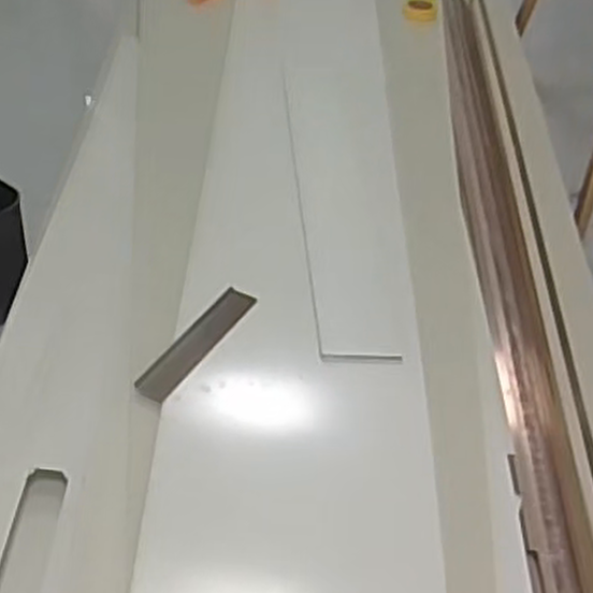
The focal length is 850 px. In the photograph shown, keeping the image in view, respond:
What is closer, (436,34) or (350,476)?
(350,476)

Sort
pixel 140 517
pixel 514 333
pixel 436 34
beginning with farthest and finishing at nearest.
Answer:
pixel 436 34, pixel 514 333, pixel 140 517

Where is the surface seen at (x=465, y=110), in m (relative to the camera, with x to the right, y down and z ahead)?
(0.448, -0.496, 2.477)

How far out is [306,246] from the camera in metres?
1.753

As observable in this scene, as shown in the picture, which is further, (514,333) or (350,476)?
(514,333)

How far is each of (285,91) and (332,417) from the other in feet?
4.130

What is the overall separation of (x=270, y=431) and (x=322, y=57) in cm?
152.2

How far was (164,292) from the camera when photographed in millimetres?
1680

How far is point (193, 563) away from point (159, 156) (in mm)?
1231

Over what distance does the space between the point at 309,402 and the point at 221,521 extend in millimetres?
285

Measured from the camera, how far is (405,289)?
1.692 m

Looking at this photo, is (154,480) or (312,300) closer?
(154,480)

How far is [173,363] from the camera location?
4.745 feet

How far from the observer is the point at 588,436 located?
163.6 centimetres

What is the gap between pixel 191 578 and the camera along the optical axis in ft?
3.742

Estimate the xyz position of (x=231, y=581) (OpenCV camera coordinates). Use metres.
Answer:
(-0.090, 0.398, 1.152)

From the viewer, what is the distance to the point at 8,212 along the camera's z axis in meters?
1.944

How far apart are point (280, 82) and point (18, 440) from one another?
4.724ft

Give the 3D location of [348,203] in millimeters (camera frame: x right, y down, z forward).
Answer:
(108, -198, 1941)

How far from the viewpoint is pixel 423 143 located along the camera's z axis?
2.249m

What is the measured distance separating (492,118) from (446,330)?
1056 mm

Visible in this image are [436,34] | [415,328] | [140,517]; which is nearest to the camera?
[140,517]

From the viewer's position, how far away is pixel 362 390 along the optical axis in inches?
57.49
